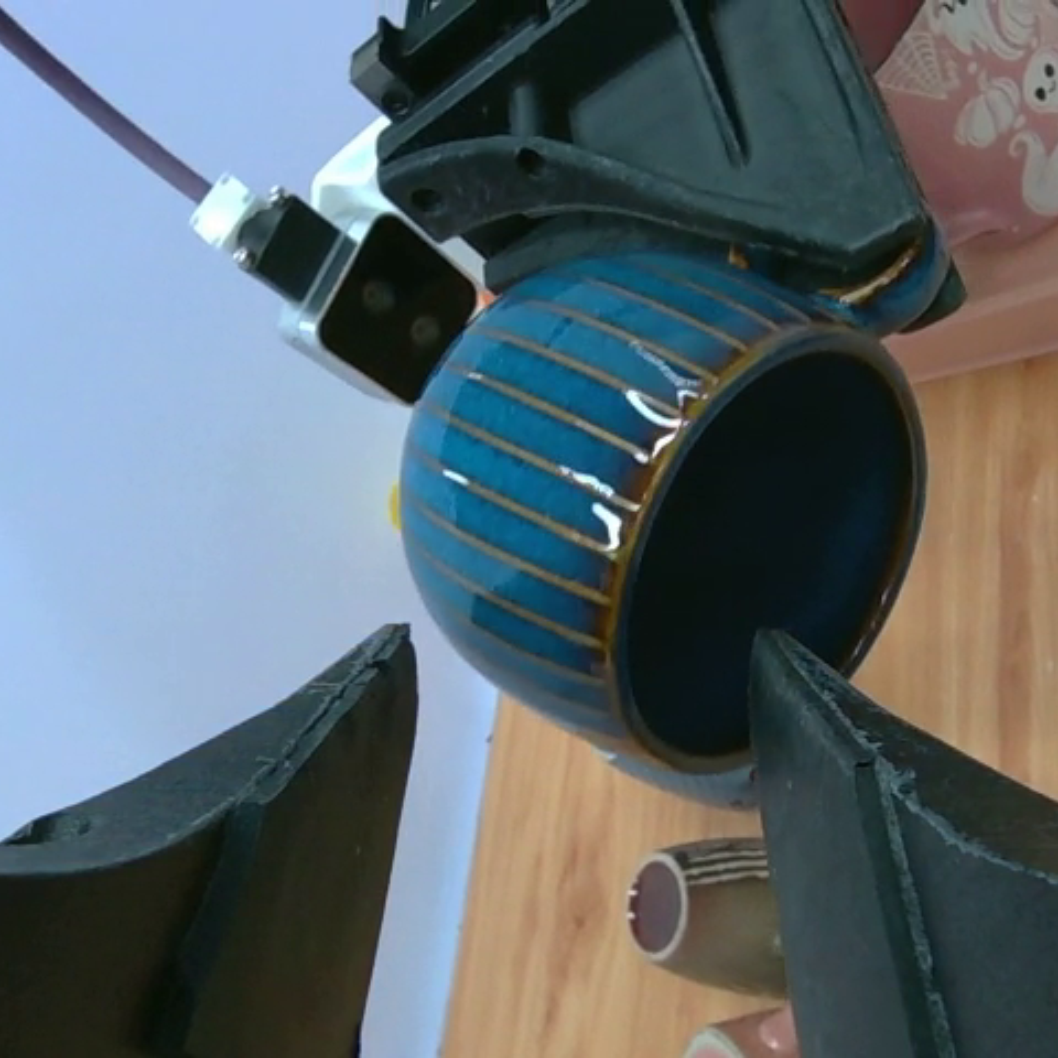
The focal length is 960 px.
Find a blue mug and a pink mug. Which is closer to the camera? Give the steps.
Blue mug: pixel (660, 479), depth ≈ 12.3 cm
Pink mug: pixel (1003, 98), depth ≈ 33.8 cm
Compare the depths: 12.3 < 33.8
Closer: blue mug
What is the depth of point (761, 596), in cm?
17.3
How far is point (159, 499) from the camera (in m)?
0.65
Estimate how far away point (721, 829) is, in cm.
48.1
